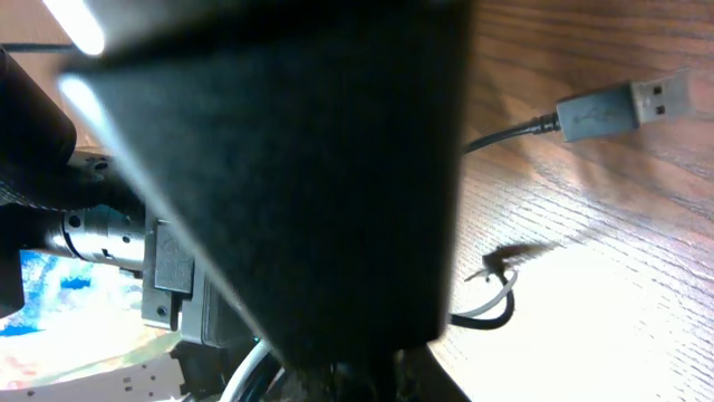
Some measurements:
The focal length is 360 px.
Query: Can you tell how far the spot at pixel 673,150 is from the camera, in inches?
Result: I'd estimate 6.5 inches.
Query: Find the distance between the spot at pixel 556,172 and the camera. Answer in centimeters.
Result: It's about 20.9 centimeters away.
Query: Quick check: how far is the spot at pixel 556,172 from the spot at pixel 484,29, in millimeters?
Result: Estimated: 101 millimeters.
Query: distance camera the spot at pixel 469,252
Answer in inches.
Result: Roughly 10.5 inches.
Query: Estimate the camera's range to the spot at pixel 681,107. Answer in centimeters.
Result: That's 16.2 centimeters.
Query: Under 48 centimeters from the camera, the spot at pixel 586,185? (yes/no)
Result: Yes.
